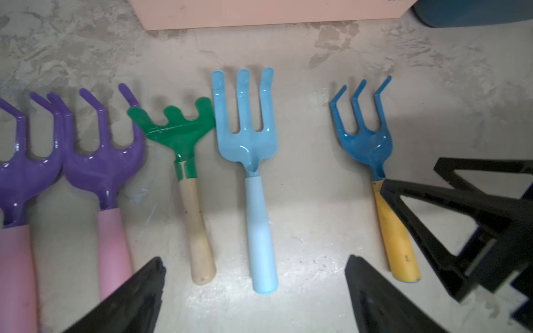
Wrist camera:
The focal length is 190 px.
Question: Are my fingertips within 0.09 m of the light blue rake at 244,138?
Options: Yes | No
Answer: No

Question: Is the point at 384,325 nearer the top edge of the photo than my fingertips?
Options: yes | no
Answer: no

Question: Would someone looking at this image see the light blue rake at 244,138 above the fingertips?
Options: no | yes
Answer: yes

